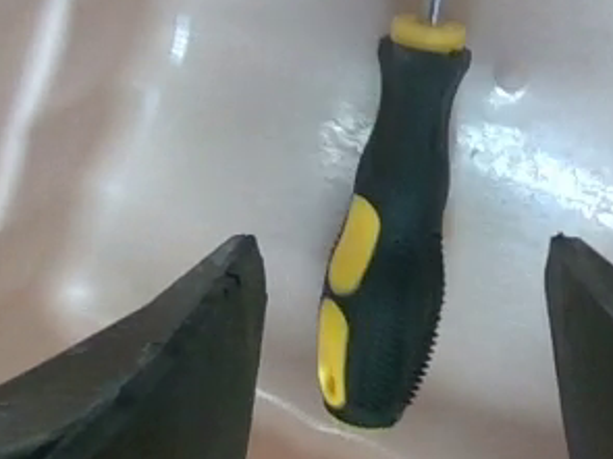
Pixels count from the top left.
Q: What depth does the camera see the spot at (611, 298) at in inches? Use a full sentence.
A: Seen from the camera, the spot at (611, 298) lies at a depth of 4.3 inches.
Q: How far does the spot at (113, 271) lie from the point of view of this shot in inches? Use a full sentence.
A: In this image, the depth of the spot at (113, 271) is roughly 9.7 inches.
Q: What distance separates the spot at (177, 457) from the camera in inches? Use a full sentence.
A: The depth of the spot at (177, 457) is 4.0 inches.
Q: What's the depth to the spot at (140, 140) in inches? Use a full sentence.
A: The estimated depth of the spot at (140, 140) from the camera is 9.0 inches.
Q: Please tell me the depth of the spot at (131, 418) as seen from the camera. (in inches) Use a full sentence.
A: The depth of the spot at (131, 418) is 3.4 inches.
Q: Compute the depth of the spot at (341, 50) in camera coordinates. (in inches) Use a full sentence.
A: The spot at (341, 50) is at a depth of 8.3 inches.
